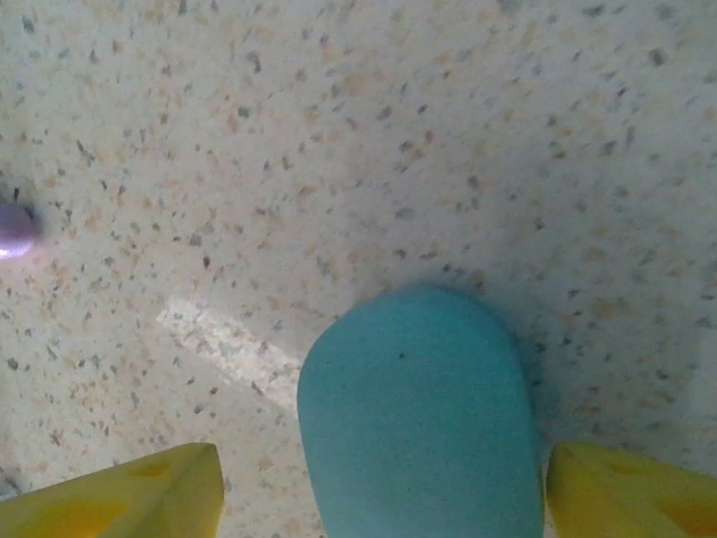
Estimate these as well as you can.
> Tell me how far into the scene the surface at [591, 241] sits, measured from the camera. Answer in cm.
9.6 centimetres
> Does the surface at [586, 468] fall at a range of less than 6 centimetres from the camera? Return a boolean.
False
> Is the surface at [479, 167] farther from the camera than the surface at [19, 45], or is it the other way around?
The surface at [19, 45]
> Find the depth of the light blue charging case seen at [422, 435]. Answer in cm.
9.0 centimetres
